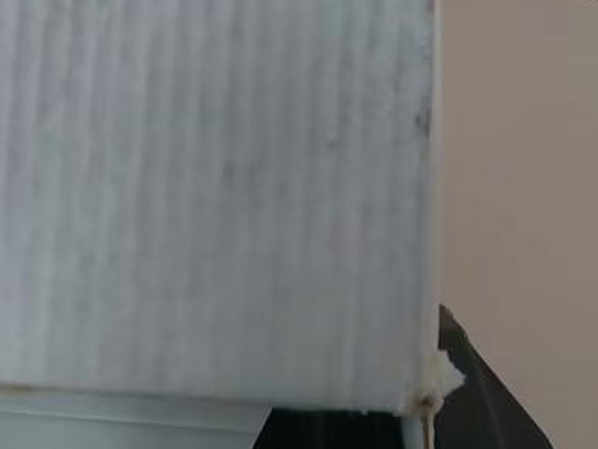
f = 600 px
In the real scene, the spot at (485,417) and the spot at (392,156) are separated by 3 cm, point to point.
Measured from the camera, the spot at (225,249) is 6 cm away.
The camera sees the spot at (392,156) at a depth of 6 cm.
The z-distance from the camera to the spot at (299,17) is 6 cm.
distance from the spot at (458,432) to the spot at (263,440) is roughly 2 cm
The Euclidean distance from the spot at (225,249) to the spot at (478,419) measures 3 cm.
